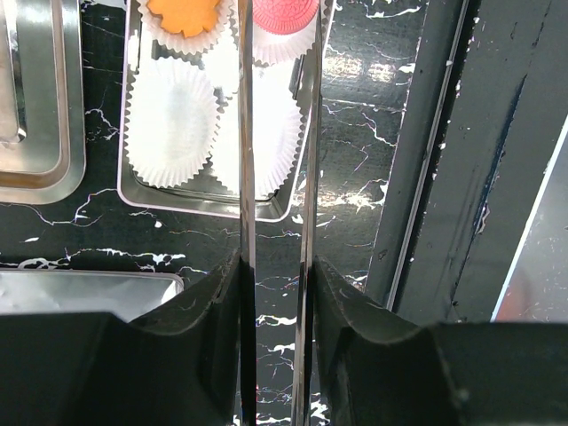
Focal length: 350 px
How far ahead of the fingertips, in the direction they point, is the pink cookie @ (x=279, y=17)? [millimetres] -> Approximately 118mm
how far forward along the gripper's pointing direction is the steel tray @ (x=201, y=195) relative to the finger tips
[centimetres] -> Approximately 10.6cm
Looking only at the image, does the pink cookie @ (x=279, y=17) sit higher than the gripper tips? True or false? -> True
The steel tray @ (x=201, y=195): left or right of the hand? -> Left
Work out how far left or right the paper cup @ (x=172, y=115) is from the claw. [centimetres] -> Left 7.3cm
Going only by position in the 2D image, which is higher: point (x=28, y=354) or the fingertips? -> The fingertips
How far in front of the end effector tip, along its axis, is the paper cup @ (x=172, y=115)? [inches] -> Approximately 4.5in
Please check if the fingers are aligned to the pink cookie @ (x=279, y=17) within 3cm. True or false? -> False
